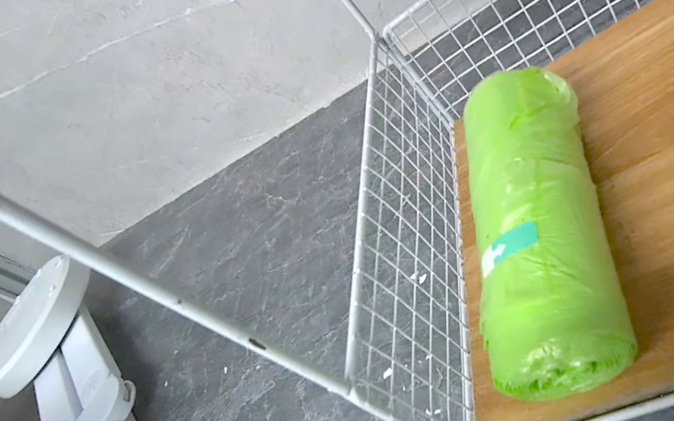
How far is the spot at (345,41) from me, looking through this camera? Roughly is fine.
About 47 centimeters

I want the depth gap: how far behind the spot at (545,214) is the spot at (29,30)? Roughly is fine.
About 37 centimeters

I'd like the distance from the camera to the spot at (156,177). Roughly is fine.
About 67 centimeters

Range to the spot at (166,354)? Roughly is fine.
About 47 centimeters

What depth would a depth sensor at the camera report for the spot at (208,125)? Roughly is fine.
About 59 centimeters

